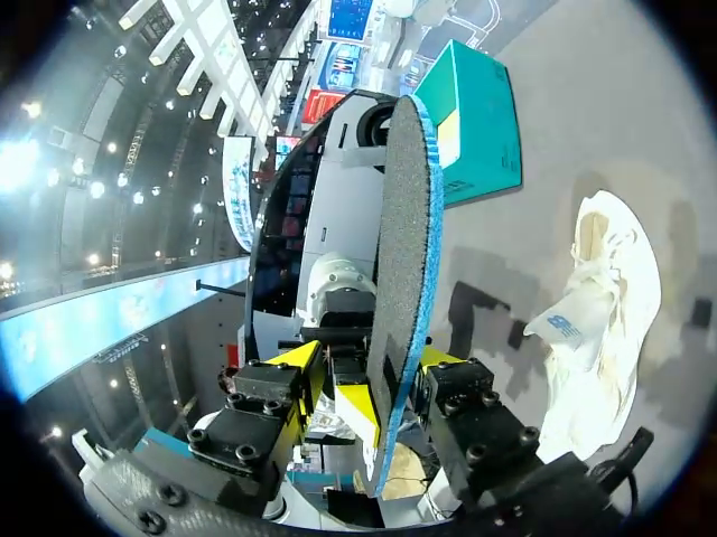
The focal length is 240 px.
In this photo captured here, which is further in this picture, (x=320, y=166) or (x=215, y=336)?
(x=215, y=336)

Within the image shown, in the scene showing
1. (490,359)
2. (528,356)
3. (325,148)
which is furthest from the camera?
(325,148)

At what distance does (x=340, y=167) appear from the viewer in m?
2.51

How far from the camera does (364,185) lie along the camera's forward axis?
8.449 ft

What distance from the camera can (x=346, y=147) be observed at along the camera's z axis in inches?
99.09

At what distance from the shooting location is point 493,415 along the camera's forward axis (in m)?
0.06

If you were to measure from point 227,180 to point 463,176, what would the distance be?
7.27 m

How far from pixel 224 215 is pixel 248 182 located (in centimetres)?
123.6

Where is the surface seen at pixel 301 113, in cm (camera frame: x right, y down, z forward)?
(-188.0, -442.6, 616.1)

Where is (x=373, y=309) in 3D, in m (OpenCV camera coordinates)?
(0.010, 0.048, 0.217)

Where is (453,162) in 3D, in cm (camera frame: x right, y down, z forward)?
(13.7, -14.4, 32.3)

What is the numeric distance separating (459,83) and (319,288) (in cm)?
39.7

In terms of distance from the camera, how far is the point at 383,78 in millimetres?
4729

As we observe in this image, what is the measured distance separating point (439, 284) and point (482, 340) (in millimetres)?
230

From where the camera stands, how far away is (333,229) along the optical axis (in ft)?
8.29

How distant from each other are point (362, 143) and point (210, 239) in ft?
19.47

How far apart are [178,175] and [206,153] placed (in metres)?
1.19

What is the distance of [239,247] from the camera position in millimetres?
6378

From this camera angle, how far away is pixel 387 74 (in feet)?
14.96

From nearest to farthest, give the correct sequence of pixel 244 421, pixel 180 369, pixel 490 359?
pixel 244 421
pixel 490 359
pixel 180 369

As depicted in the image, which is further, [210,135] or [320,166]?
[210,135]

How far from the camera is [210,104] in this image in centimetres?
460.9
